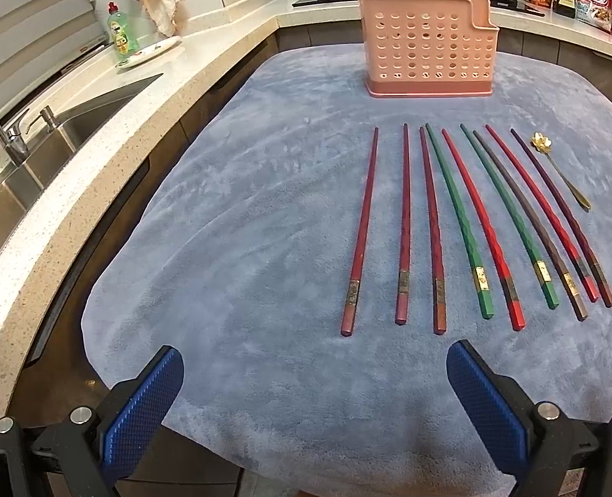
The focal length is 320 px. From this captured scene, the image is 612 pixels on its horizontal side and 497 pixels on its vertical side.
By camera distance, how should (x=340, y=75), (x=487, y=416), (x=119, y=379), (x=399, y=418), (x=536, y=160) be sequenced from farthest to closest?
(x=340, y=75) > (x=536, y=160) > (x=119, y=379) > (x=399, y=418) > (x=487, y=416)

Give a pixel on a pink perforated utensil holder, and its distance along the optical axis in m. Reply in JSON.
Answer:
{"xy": [430, 46], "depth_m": 0.331}

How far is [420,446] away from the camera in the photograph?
154 millimetres

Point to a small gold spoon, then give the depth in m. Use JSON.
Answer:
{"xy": [561, 172], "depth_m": 0.263}

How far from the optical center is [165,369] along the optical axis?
96mm

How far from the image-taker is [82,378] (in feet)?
0.911

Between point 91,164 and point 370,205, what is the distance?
0.329 meters

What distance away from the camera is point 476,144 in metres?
0.305

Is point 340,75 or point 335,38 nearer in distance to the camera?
point 340,75

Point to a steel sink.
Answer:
(28, 183)

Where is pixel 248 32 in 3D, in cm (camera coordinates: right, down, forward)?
(-13.3, -48.6, 60.1)

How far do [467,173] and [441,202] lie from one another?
52 millimetres

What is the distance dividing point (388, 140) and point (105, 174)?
0.323m

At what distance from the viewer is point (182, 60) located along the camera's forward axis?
55.7 centimetres

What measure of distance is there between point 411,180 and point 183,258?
0.722 feet

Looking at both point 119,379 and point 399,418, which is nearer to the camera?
point 399,418

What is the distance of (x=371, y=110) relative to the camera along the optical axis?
37.7 centimetres

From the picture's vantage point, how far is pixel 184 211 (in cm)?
31.6

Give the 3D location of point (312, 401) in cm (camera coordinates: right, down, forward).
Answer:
(0.4, 9.5, 18.4)

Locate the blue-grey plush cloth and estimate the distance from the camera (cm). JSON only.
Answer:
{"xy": [259, 251], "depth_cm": 26.4}

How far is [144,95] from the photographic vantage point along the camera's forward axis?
0.446 m
